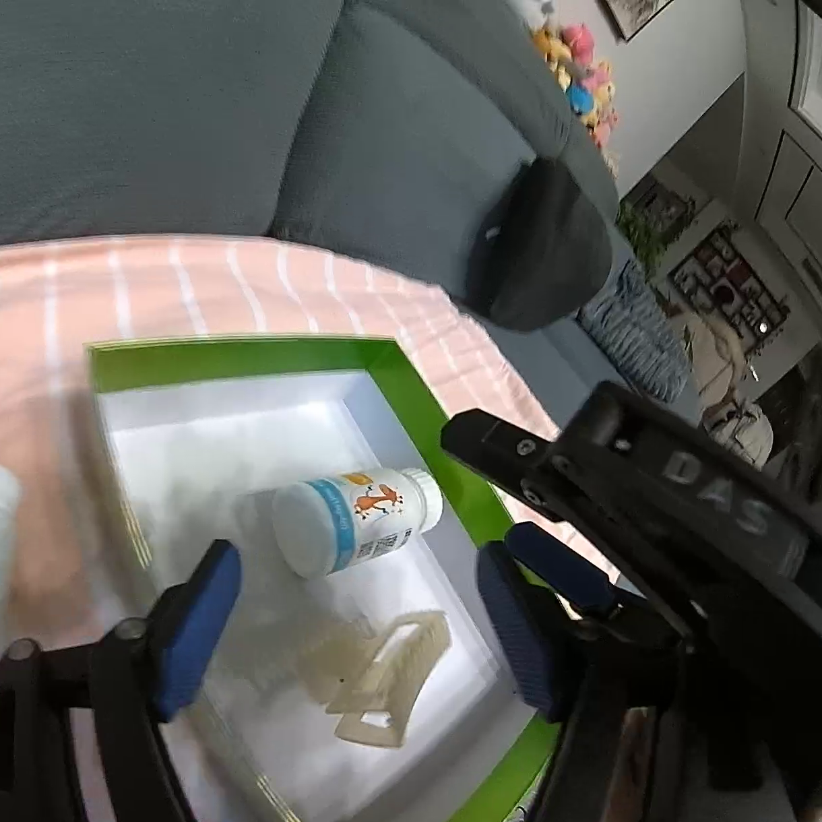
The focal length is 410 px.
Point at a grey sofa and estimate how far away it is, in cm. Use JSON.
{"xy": [160, 114], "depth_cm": 19.9}
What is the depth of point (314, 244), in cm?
41.9
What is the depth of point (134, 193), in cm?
23.2
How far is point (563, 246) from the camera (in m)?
0.533
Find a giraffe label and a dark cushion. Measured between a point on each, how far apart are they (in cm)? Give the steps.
Giraffe label: pixel (356, 522), depth ≈ 19.5 cm
Dark cushion: pixel (544, 249), depth ≈ 51.5 cm
Difference across the image ≈ 41.7 cm
Depth difference = 51.5 - 19.5 = 32.0 cm
Distance = √(difference across the image² + depth difference²) = √(41.7² + 32.0²) = 52.6 cm
